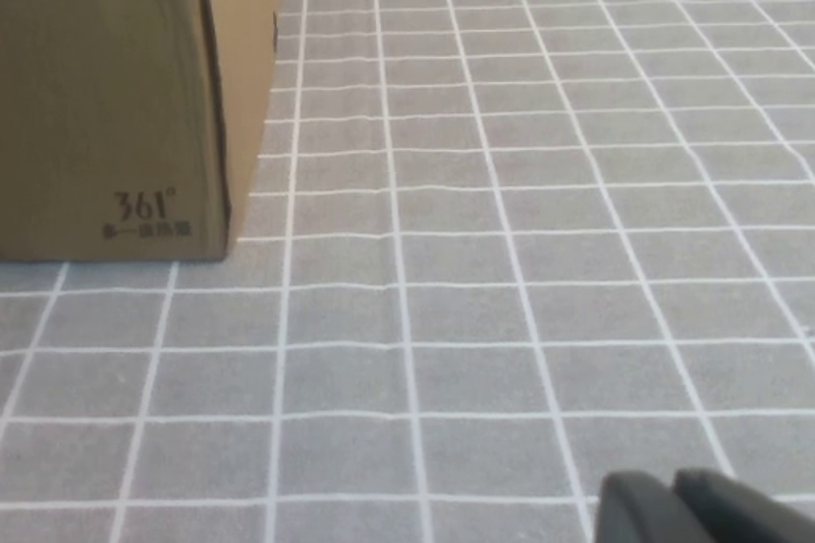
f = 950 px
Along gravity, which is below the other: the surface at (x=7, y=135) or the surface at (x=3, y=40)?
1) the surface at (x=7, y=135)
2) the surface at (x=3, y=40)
1

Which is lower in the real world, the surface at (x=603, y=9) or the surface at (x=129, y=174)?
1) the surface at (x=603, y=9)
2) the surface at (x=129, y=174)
1

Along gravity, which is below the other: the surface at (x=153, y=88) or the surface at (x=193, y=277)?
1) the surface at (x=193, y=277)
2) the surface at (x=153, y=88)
1

